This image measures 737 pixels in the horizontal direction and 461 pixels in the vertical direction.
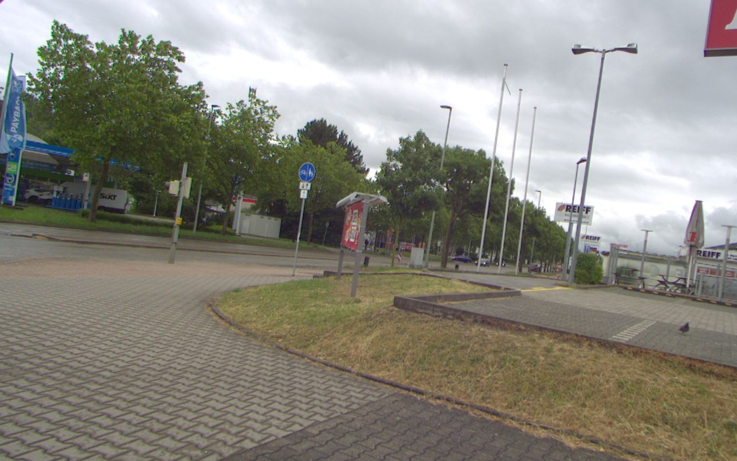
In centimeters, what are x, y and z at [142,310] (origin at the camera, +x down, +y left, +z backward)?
(109, 315, -785)

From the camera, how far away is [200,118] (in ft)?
121

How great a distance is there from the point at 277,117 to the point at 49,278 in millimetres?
40056

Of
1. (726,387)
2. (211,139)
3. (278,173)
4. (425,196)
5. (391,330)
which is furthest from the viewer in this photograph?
(278,173)

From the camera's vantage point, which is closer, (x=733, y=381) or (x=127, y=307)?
(x=733, y=381)

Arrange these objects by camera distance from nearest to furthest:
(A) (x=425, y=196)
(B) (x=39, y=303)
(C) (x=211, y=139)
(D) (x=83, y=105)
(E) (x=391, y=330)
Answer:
(E) (x=391, y=330) → (B) (x=39, y=303) → (A) (x=425, y=196) → (D) (x=83, y=105) → (C) (x=211, y=139)

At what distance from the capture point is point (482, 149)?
124ft

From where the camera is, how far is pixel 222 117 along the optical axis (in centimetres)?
4766

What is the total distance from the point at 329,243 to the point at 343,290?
214 feet

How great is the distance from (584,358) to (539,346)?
484 millimetres

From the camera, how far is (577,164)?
108ft

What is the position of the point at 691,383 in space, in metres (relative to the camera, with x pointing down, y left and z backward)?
(1.35, -2.97, -4.66)

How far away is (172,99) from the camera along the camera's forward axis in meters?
36.2

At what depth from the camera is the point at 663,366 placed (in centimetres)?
495

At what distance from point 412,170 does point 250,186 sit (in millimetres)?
19937

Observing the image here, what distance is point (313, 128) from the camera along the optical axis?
245 ft

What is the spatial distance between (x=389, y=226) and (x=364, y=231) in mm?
65416

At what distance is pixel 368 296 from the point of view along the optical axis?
30.3ft

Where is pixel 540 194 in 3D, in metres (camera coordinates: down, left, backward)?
(-4.42, -21.70, -65.94)

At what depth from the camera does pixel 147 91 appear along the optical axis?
35.1 metres

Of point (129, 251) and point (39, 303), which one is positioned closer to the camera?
point (39, 303)

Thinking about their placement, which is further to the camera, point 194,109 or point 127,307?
point 194,109

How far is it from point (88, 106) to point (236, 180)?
1318 cm
